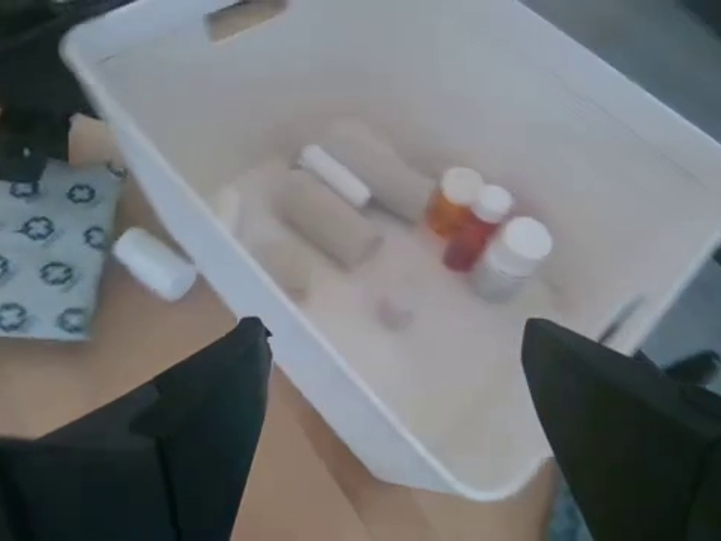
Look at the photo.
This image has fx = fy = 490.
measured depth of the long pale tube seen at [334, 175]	49.5 centimetres
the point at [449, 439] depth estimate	42.9 centimetres
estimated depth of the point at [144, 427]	6.4 centimetres
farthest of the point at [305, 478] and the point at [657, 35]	The point at [657, 35]
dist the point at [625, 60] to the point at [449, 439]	223.0 centimetres
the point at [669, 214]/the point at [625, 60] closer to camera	The point at [669, 214]
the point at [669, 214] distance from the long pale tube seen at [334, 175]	29.2 centimetres
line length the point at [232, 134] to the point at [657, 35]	242.9 centimetres
